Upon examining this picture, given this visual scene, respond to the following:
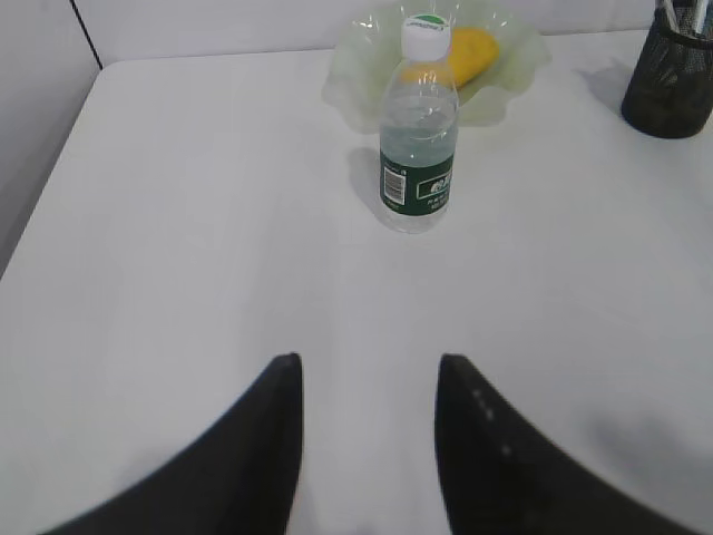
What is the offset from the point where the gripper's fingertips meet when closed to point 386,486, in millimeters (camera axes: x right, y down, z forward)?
(15, 108, 210)

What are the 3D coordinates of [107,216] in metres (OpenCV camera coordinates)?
(-0.221, -0.026, 0.488)

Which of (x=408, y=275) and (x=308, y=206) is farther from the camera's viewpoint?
(x=308, y=206)

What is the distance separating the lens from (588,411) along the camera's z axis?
35.6cm

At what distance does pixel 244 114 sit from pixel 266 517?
53.9 cm

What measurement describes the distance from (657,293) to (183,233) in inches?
15.05

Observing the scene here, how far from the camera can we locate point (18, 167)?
57.7 cm

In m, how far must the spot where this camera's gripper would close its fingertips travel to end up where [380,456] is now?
0.24

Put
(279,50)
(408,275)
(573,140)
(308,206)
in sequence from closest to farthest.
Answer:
(408,275)
(308,206)
(573,140)
(279,50)

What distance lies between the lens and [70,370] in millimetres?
389

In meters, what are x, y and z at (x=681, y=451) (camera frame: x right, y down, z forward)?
(0.199, 0.126, 0.338)

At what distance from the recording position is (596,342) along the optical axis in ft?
1.28

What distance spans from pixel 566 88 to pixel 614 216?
190mm

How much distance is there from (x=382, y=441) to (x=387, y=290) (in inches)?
4.67

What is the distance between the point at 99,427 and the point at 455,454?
0.33 meters

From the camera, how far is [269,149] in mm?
542

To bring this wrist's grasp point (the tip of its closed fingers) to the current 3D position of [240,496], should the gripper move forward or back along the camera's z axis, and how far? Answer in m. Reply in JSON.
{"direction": "back", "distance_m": 0.051}

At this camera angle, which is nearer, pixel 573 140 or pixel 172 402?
pixel 172 402

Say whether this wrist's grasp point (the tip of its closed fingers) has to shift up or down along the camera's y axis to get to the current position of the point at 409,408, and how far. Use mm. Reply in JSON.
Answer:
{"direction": "down", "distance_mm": 71}

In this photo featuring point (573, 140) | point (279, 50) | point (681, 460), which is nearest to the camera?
point (681, 460)

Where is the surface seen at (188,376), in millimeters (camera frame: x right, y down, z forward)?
(-117, 90, 383)

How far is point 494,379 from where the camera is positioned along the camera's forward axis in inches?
14.69

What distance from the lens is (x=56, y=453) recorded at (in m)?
0.35

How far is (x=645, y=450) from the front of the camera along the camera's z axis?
339mm

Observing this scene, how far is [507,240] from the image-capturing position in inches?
17.90

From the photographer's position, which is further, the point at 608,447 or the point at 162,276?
the point at 162,276

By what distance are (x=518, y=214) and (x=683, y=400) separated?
0.19 meters
